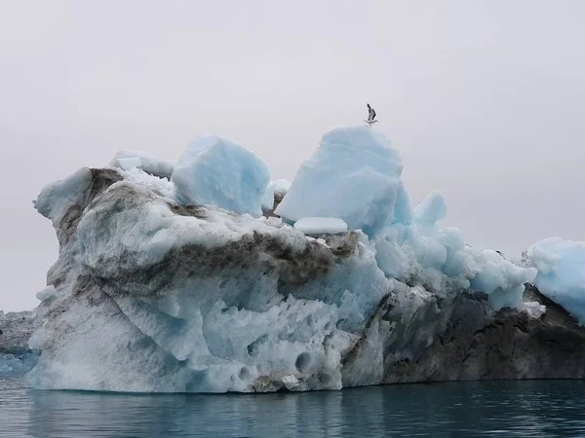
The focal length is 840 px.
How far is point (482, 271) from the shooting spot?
21.6 meters

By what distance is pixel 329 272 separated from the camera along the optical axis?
18.4 m

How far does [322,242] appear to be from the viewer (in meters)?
18.3

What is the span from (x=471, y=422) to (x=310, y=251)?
684 centimetres

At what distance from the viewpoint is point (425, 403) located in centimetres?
1512

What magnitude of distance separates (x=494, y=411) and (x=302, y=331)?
5.41 metres

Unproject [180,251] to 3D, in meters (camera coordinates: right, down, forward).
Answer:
(-2.23, 0.65, 16.81)

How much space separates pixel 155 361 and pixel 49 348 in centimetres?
295

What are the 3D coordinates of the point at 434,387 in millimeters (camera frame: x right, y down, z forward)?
(3279, 3911, 19500)

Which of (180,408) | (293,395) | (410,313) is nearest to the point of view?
(180,408)

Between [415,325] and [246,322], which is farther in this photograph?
[415,325]

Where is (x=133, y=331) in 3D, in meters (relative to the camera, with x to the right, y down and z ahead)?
(-3.45, 2.44, 18.28)

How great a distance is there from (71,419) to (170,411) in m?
1.72

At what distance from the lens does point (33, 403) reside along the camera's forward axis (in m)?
15.4

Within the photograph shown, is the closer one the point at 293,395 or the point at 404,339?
the point at 293,395

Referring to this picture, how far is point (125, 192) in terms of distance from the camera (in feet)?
59.4

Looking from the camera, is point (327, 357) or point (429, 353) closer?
point (327, 357)

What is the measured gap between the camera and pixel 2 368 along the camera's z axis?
30.9 meters

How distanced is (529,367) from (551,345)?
0.87m

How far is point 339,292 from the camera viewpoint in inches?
742

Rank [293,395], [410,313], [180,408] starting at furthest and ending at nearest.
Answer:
[410,313]
[293,395]
[180,408]

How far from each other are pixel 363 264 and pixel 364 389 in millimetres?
2748

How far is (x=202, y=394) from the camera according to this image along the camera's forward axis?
56.2ft
